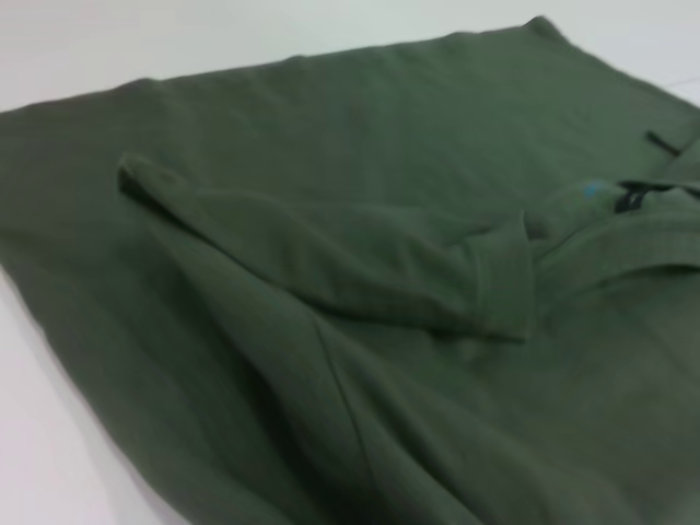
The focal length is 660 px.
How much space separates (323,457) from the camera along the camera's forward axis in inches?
9.31

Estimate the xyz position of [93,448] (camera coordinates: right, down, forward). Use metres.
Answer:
(-0.087, 0.063, 0.234)

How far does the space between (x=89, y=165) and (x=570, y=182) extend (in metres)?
0.284

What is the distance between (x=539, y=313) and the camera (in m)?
0.321

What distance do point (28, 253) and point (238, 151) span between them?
138 mm

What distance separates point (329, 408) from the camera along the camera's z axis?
0.794ft

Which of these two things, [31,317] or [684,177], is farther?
[684,177]

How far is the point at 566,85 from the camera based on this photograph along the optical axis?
1.768 ft

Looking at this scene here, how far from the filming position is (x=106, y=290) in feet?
0.958

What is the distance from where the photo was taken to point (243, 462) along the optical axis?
0.776 ft

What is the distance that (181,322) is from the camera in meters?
0.282

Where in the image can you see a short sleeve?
[438,275]

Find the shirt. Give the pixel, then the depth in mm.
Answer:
(329, 143), 418 mm

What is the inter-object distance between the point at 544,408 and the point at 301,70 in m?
0.318

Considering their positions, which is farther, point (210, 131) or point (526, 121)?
point (526, 121)

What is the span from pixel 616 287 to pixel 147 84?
1.036 feet

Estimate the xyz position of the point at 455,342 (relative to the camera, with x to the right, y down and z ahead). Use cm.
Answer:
(5.1, 3.4, 29.9)

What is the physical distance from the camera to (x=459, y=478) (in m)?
0.236

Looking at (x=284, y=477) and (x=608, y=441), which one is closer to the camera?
(x=284, y=477)
